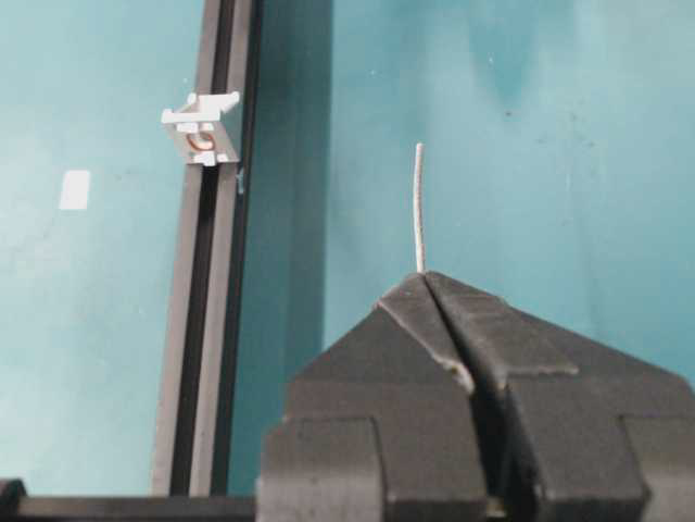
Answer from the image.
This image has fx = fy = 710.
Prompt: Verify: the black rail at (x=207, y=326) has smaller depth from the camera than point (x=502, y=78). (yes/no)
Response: yes

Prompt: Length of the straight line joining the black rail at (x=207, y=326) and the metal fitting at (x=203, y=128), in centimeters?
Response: approximately 6.5 centimeters

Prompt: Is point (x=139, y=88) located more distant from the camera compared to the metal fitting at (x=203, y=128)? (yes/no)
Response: yes

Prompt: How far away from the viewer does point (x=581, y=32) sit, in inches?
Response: approximately 12.0 inches

